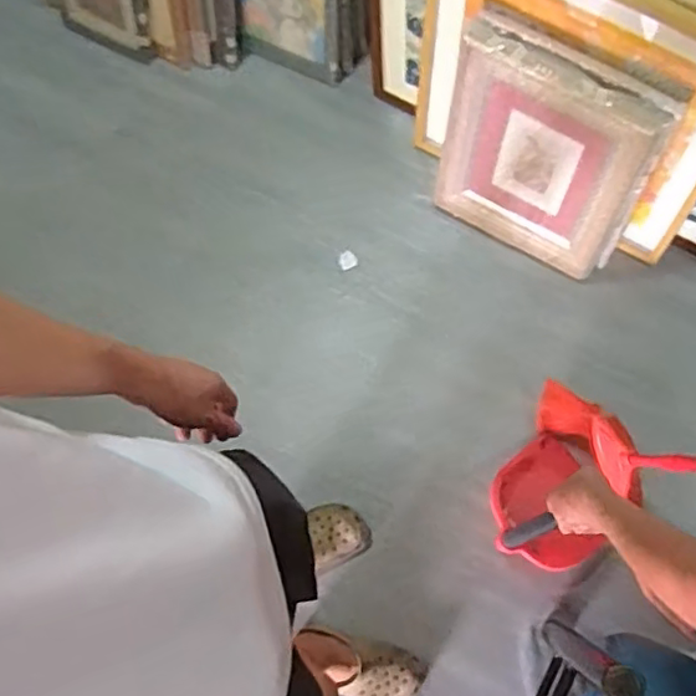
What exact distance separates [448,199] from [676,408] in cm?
62.8

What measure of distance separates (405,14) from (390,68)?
4.84 inches

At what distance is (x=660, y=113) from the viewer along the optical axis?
1.094 m

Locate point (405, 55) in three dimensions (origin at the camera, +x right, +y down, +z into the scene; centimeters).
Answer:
(12.5, -56.2, 144.2)

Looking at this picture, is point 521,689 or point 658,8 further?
point 521,689

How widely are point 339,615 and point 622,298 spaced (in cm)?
84.3

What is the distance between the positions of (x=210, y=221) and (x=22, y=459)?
1.328 metres

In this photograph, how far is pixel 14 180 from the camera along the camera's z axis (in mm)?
1655

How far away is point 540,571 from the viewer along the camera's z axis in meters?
1.245

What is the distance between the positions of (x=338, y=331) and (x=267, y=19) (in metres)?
0.642

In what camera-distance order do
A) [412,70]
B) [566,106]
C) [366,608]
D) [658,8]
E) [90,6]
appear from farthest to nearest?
[90,6] > [412,70] > [366,608] > [566,106] > [658,8]

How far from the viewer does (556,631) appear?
4.002 ft

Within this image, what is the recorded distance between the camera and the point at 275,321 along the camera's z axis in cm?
152.8

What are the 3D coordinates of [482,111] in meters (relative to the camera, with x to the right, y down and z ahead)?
(0.246, -0.413, 1.275)

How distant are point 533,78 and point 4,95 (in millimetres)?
1157

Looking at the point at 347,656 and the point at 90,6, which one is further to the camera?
the point at 90,6

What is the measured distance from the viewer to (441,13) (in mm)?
1305

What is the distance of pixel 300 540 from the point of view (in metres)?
0.676

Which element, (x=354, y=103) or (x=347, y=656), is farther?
(x=354, y=103)

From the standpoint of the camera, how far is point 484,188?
4.592ft

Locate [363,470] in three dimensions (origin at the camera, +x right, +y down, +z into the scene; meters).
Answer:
(0.037, 0.247, 1.401)

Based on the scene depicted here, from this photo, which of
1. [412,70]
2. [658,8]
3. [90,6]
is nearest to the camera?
[658,8]

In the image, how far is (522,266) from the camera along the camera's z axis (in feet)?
4.731
